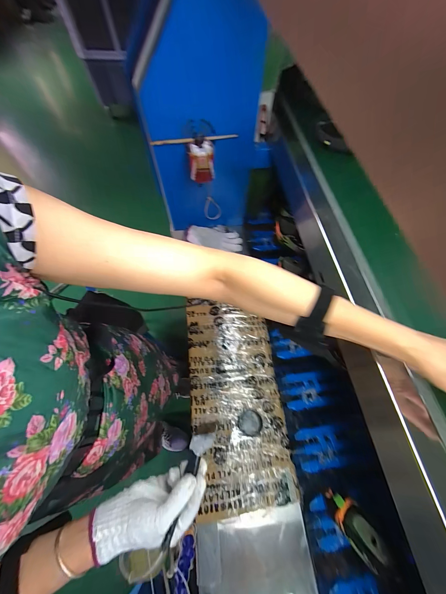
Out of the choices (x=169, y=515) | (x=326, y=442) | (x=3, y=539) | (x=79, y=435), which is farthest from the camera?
(x=326, y=442)

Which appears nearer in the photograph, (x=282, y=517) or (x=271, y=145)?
(x=282, y=517)

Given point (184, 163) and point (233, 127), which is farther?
point (184, 163)

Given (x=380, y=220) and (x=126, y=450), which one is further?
(x=380, y=220)

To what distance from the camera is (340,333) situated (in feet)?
0.870

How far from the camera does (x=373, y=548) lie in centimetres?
44.3

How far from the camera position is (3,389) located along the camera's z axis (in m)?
0.179

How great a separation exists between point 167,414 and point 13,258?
4.080 ft

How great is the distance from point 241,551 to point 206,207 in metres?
0.913

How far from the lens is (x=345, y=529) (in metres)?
0.494

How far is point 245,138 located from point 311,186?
0.277 m

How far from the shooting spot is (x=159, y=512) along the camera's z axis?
325 millimetres

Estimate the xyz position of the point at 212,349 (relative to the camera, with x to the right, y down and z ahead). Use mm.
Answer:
(-30, 148, 678)

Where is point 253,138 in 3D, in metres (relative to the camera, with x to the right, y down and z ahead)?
(0.086, -0.443, 0.603)

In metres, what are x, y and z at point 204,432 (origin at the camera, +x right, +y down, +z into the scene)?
(-0.029, 0.219, 0.384)

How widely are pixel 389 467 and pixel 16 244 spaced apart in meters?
0.879

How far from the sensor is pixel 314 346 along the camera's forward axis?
2.325ft

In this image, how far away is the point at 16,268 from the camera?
18.2 centimetres

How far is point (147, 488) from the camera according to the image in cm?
36.0

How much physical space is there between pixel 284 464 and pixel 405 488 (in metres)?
0.311

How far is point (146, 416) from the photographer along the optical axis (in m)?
0.501

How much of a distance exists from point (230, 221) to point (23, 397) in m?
0.944

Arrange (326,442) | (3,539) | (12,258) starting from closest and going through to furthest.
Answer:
1. (12,258)
2. (3,539)
3. (326,442)
